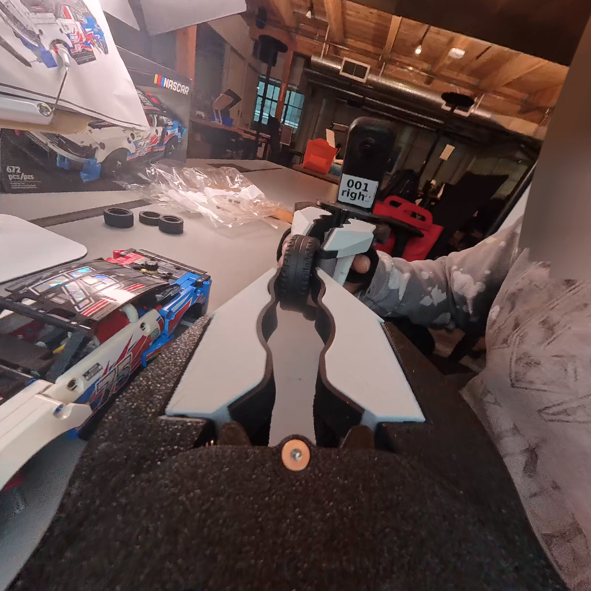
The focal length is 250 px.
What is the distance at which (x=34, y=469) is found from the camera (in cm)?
15.4

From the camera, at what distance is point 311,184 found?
142.1cm

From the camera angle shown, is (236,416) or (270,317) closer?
(236,416)

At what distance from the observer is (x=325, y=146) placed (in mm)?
2618

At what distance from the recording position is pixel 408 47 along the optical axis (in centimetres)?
495.2

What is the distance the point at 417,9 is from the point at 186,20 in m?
4.21

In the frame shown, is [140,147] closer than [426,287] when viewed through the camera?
No

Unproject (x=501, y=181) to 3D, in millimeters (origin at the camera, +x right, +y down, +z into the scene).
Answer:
(855, -475, 1031)

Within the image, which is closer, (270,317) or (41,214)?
(270,317)

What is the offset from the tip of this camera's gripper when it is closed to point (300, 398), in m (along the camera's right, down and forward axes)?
(0.005, 0.118, 0.098)

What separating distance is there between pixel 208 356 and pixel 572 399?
8.73 inches

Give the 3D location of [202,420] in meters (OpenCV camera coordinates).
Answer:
(-0.023, 0.031, 0.062)

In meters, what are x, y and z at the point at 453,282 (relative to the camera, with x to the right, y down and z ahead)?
(0.217, -0.017, 0.340)

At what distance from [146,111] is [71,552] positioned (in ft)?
2.40

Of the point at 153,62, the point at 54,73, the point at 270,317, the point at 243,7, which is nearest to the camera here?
the point at 270,317

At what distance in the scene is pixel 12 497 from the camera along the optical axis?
5.58 inches

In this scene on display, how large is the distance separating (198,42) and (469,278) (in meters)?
6.11

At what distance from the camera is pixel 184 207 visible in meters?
0.56

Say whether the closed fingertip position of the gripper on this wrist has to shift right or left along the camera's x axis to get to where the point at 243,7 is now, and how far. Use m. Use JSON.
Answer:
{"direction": "left", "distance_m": 0.097}

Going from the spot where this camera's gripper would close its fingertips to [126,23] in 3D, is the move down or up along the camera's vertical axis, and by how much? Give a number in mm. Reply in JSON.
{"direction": "up", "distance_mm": 518}

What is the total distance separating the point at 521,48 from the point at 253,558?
5.04 meters

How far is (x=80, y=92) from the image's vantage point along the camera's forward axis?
0.996 ft

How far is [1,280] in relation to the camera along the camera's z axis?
0.866ft

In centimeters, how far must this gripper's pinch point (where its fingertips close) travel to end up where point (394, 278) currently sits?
22.6

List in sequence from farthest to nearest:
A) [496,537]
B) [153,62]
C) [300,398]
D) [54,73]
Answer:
[153,62] > [54,73] > [300,398] > [496,537]

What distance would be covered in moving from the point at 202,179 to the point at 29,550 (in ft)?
2.11

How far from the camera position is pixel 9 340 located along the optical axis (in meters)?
0.16
